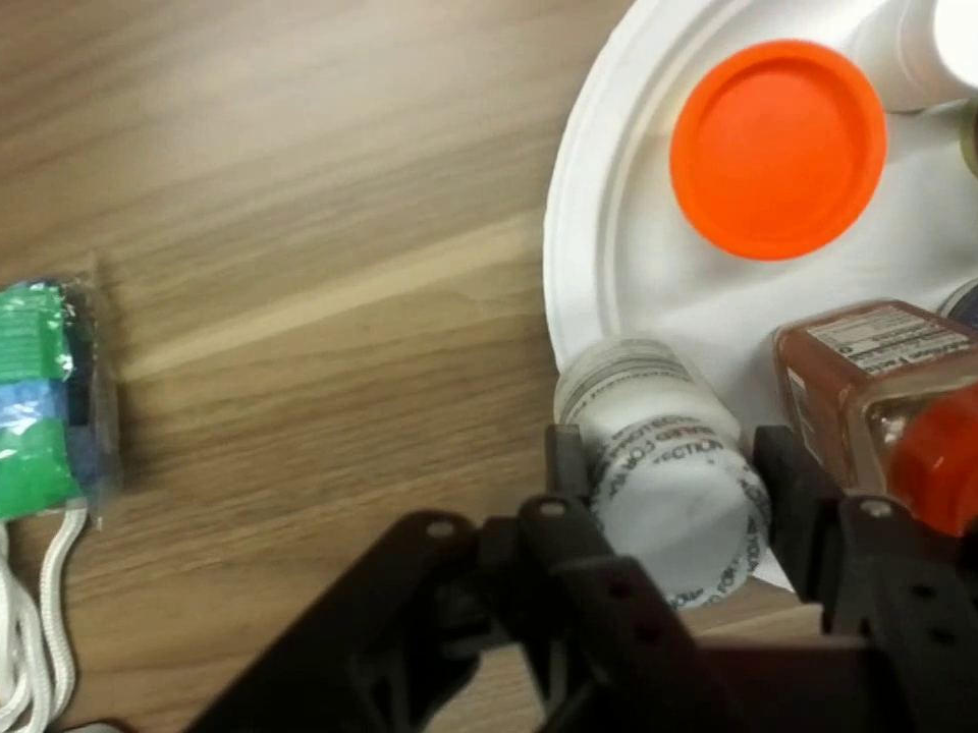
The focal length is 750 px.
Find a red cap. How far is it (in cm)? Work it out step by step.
Position in the image: (778, 138)
Edges: (705, 77), (852, 223)
Span in the image = √((852 - 705)² + (223 - 77)²) = 207 px
Actual span ≈ 5.0 cm
Depth = focal length · actual span / span in the image = 750 · 5.0 / 207 = 18.1 cm
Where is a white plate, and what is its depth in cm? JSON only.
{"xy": [638, 276], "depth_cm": 23.9}
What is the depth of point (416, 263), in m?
0.245
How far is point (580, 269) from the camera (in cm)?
22.4
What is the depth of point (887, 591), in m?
0.096
